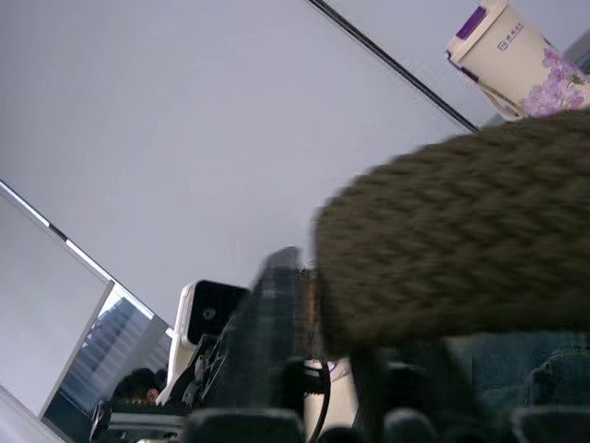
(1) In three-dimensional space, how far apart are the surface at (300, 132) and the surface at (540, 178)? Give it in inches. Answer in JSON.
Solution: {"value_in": 37}
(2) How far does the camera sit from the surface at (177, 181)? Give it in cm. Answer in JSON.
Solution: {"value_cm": 123}
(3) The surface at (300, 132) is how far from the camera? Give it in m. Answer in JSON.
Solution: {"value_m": 0.98}
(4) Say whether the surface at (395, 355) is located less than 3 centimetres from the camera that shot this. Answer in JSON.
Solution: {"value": false}
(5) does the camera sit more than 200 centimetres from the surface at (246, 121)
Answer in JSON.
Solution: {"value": false}
